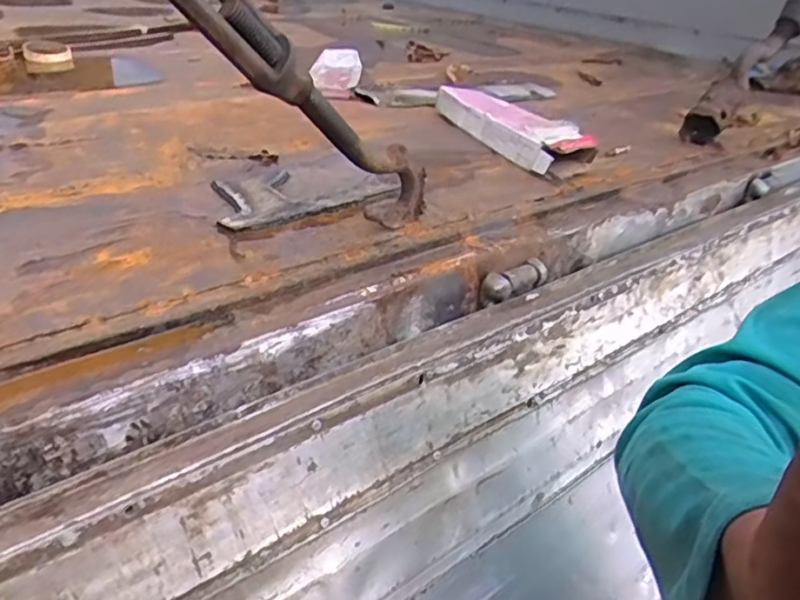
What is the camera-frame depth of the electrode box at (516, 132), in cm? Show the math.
Opposite edges: (435, 106), (592, 161)
Actual size across the view ≈ 25.2 cm
Size in the image = sqrt((592 - 435)^2 + (161 - 106)^2) = 166 px
Focal length ≈ 620 px
Distance from the camera = focal length * actual size / size in the image = 620 * 25.2 / 166 = 94.1 cm
